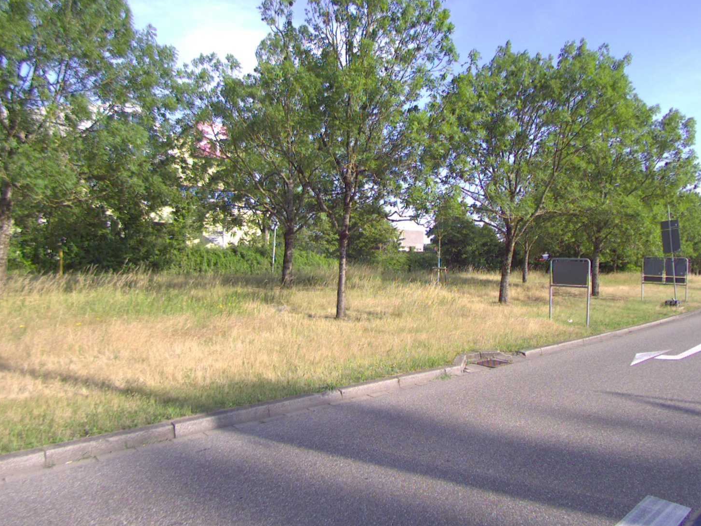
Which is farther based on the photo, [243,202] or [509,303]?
[243,202]

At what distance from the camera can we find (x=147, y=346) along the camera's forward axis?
312 inches

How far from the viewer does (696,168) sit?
22.6m

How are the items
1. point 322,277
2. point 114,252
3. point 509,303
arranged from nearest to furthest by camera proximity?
point 509,303 → point 322,277 → point 114,252

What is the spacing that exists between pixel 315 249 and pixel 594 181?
2058 cm

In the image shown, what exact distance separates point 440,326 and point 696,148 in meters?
17.0

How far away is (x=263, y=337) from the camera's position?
29.4 ft

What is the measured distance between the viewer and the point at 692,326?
13048 millimetres

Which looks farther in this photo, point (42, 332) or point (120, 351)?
point (42, 332)

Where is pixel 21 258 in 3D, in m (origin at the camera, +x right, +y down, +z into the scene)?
(-17.20, -0.24, 24.53)

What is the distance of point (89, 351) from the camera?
7646mm

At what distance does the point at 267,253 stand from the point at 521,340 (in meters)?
25.7

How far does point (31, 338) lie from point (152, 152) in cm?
709

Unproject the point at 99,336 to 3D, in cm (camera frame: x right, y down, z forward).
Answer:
(-454, 128, 850)

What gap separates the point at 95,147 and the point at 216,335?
26.1 feet

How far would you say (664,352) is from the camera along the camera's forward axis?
874 cm

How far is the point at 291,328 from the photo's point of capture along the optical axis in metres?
10.0

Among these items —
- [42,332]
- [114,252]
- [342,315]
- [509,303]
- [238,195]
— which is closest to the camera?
[42,332]

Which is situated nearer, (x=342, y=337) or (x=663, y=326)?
(x=342, y=337)

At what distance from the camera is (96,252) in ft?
86.6

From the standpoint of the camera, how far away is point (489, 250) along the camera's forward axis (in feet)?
167

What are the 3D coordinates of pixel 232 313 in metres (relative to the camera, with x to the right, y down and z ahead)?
(-2.81, 1.16, 11.35)

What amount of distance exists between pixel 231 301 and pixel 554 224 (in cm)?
2349
